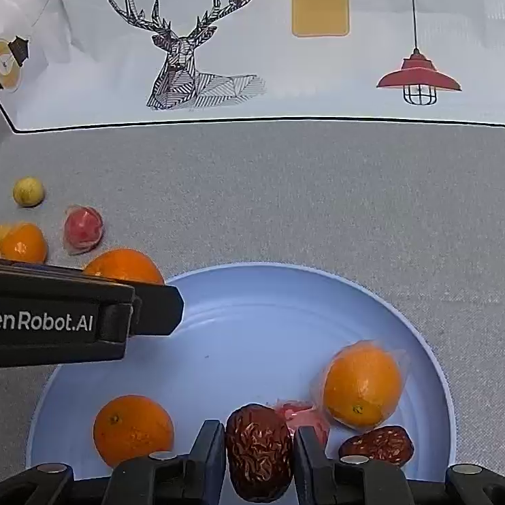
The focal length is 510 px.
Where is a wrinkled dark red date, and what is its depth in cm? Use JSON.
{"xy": [258, 439], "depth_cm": 13.5}
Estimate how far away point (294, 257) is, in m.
0.323
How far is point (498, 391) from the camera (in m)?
0.238
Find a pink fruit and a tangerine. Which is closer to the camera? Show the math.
Pink fruit: pixel (85, 221), depth ≈ 34.3 cm
Tangerine: pixel (130, 427), depth ≈ 22.1 cm
Comparison: 22.1 < 34.3
Closer: tangerine
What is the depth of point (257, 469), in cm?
13.0
